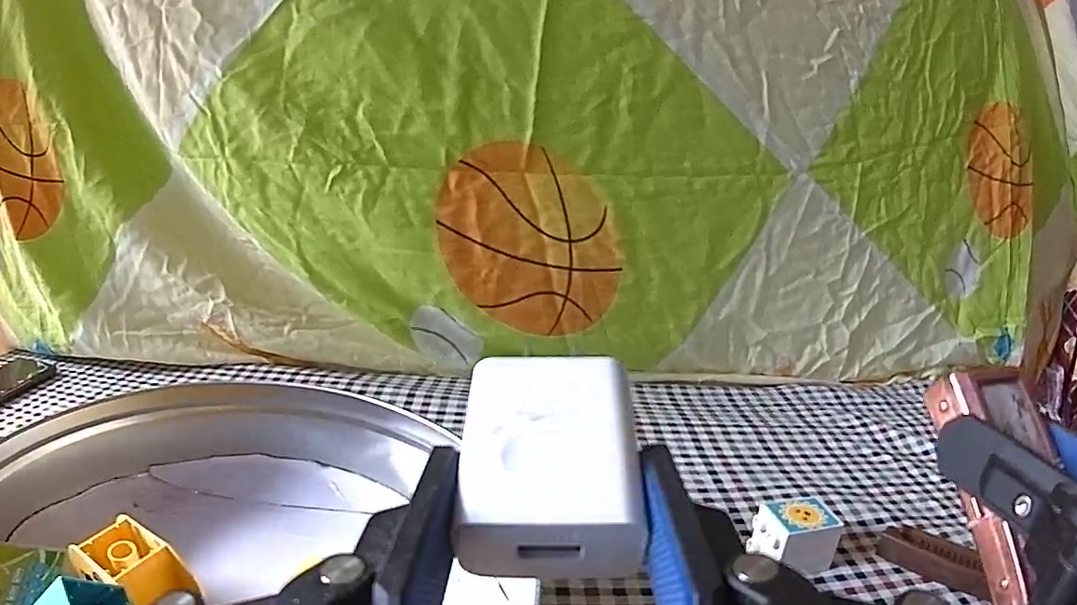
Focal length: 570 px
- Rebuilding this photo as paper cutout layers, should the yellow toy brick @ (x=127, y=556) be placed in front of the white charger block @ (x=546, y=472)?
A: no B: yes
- A
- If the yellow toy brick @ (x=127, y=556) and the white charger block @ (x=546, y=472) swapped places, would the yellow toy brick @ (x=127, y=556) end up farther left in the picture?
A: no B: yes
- A
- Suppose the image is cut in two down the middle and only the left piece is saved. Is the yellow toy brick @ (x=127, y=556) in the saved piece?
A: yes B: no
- A
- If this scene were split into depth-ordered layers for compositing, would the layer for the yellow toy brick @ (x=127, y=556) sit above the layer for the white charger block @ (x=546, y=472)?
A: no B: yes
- A
